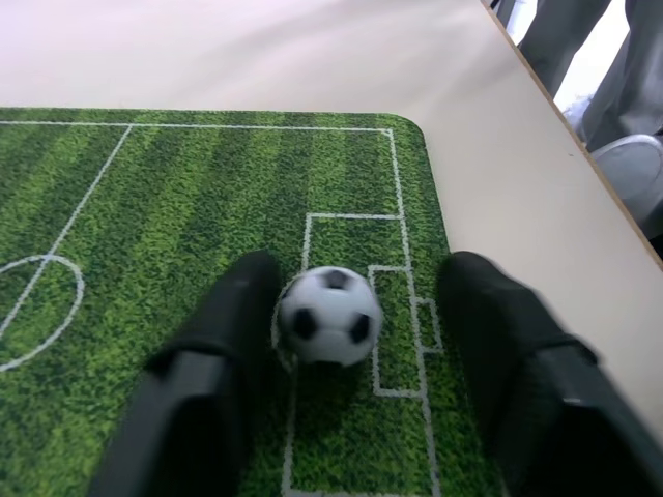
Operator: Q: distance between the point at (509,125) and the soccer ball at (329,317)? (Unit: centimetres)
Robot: 12.6 cm
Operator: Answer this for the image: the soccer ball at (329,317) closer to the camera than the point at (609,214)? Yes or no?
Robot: Yes
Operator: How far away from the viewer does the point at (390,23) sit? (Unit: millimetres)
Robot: 244 mm
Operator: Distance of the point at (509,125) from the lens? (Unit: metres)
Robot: 0.165 m
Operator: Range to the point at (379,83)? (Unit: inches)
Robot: 7.6 in
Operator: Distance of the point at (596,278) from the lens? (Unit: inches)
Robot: 4.4 in
